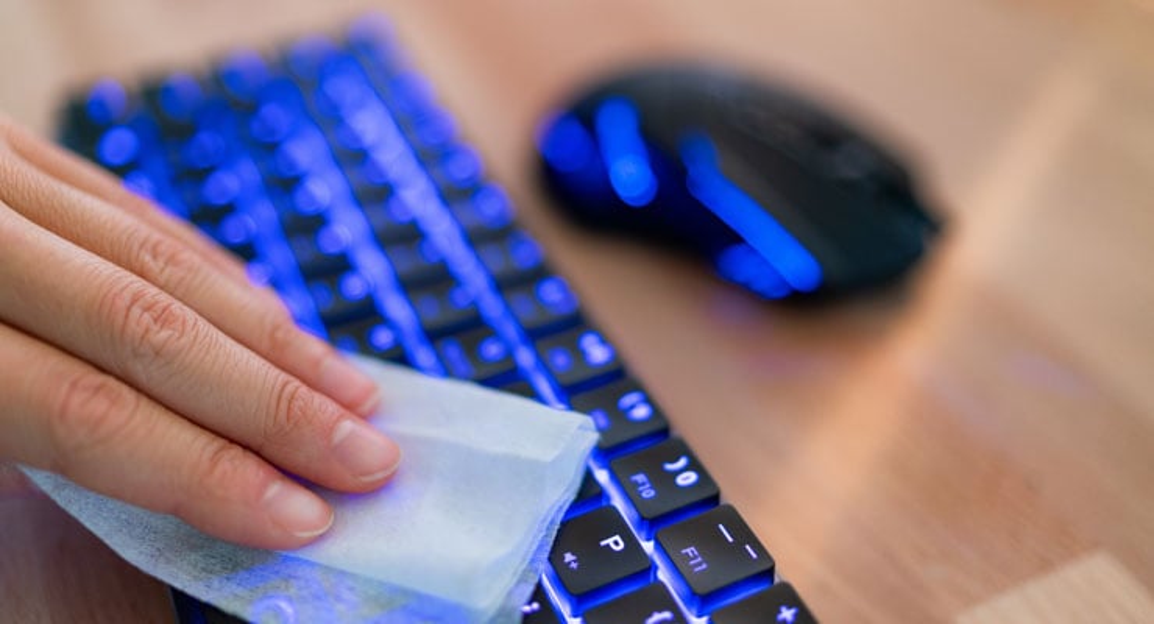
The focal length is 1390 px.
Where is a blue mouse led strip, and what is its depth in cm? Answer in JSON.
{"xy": [747, 216], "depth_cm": 36.6}
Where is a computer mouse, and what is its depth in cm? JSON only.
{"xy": [738, 180], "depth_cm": 37.3}
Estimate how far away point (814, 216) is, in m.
0.367
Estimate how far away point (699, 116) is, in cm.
39.2
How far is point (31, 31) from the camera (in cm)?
47.0
